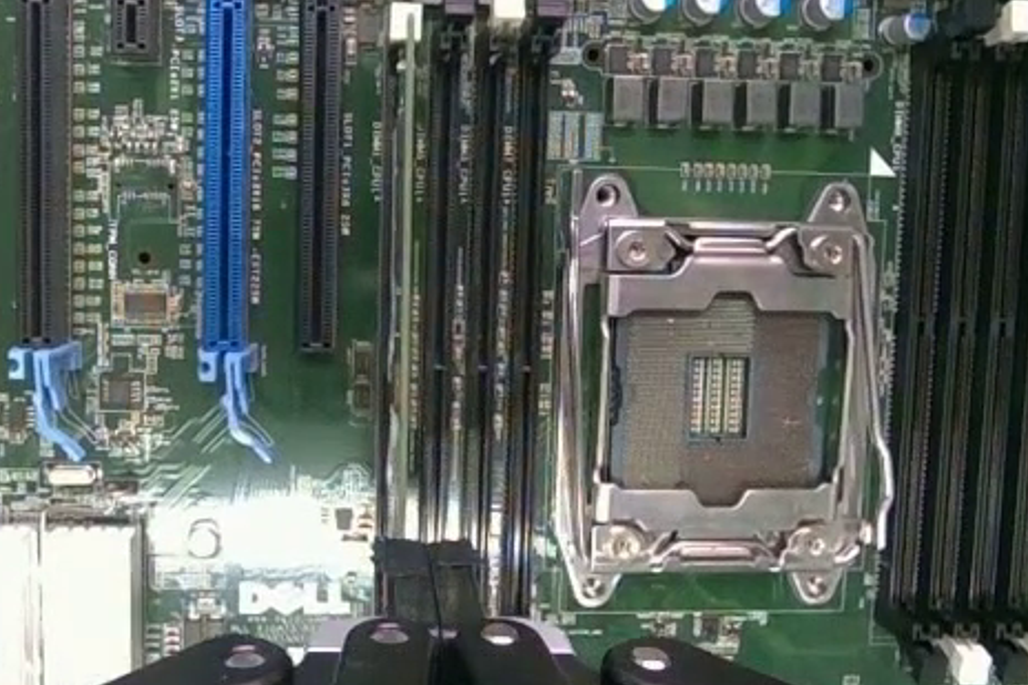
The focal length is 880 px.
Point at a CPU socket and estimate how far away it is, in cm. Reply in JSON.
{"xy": [718, 426], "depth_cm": 20.8}
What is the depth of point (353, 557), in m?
0.209
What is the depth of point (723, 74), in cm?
20.5
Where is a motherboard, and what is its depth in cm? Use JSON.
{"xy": [238, 171], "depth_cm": 19.7}
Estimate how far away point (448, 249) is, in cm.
20.3
